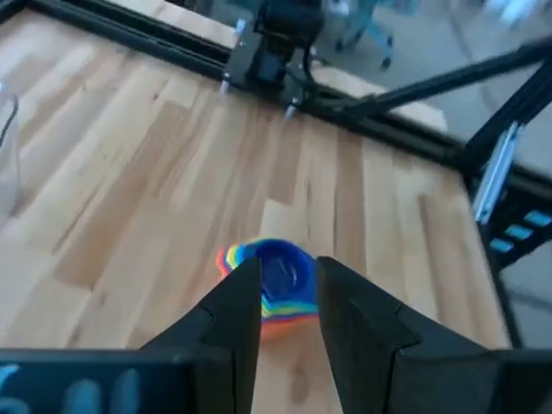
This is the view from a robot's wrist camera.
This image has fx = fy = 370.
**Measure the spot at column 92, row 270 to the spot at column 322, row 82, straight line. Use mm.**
506

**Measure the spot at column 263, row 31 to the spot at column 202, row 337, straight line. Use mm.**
521

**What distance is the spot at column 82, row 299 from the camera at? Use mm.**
309

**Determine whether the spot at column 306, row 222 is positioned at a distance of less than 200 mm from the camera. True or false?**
false

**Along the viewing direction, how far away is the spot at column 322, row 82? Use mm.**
669

